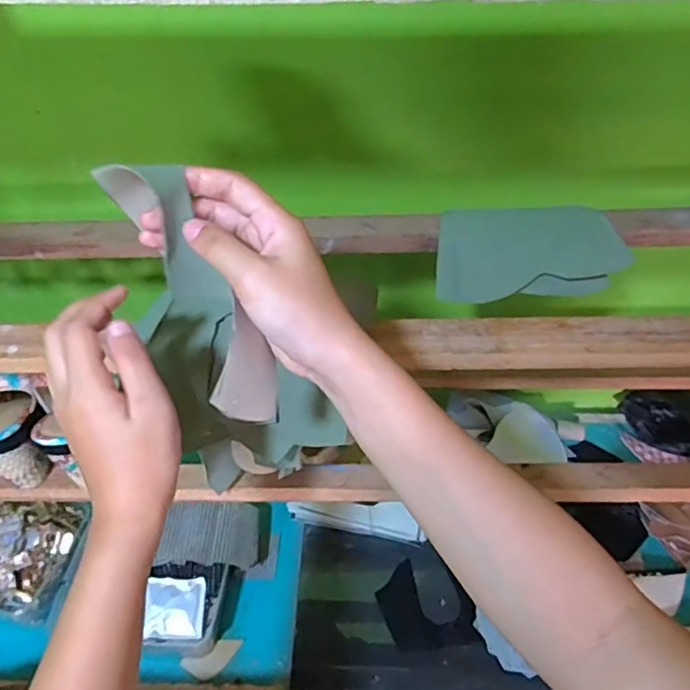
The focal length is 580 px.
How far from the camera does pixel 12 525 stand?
2.497 feet

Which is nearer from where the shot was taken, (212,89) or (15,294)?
(212,89)

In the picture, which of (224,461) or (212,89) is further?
(212,89)

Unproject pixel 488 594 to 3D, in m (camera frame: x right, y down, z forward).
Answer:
(0.077, 0.134, 0.314)

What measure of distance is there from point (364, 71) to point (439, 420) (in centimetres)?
48.5

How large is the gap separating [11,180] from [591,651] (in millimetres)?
795

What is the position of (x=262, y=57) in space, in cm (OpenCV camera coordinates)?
(-9.0, -31.4, 63.7)

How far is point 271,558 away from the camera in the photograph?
2.602 feet

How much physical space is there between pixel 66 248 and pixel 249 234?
0.365 m

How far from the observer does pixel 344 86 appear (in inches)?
26.11

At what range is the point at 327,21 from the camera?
0.614 m

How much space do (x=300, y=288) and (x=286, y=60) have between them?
0.453 meters

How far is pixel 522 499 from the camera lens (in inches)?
12.17

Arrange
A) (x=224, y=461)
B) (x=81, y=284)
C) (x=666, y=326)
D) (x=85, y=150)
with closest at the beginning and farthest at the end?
(x=666, y=326) < (x=224, y=461) < (x=85, y=150) < (x=81, y=284)

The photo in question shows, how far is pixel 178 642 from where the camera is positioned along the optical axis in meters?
0.668

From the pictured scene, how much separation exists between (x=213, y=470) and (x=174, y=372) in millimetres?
170

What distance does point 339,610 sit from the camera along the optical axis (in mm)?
1024

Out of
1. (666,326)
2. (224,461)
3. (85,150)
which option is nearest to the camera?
(666,326)

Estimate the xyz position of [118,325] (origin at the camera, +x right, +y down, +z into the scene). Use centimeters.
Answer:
(-12.5, -1.1, 32.2)

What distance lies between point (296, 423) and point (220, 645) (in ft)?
1.389

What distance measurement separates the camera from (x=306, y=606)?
1.022 metres

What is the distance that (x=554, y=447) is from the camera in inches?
34.13
